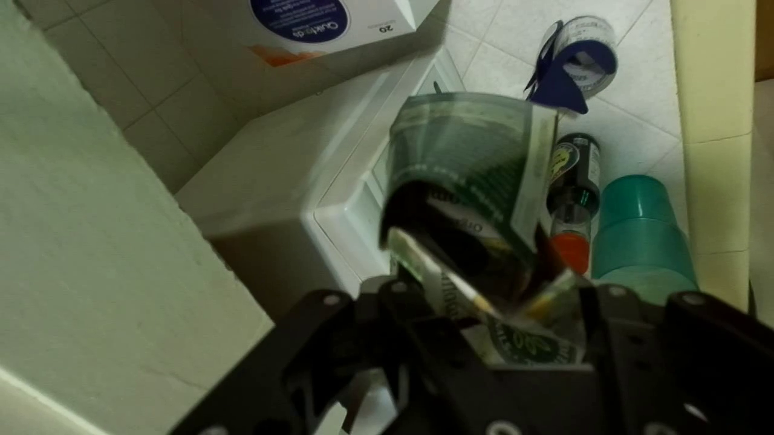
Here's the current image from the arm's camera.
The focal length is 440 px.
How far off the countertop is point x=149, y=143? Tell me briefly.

It's 12 centimetres up.

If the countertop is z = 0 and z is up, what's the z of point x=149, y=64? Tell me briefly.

It's 6 centimetres up.

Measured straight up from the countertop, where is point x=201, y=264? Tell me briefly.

It's 35 centimetres up.

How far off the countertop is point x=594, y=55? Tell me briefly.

It's 5 centimetres up.

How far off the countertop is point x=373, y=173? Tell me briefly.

Its height is 22 centimetres.

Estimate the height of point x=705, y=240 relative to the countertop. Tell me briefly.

Its height is 0 centimetres.

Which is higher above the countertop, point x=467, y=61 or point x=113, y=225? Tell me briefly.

Point x=113, y=225 is higher.

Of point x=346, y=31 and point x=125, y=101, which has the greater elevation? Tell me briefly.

It's point x=346, y=31.

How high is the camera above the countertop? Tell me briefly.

The camera is at 43 centimetres.

